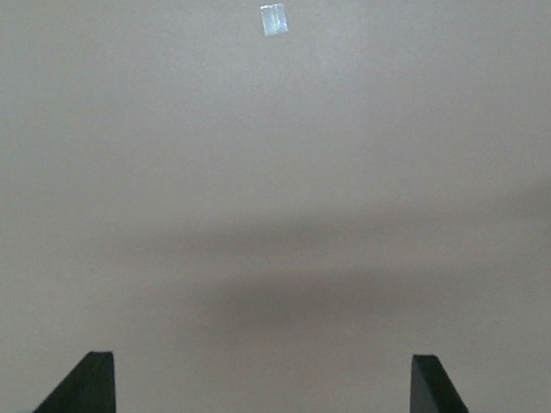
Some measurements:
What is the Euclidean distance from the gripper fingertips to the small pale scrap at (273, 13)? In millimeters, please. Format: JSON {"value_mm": 418}
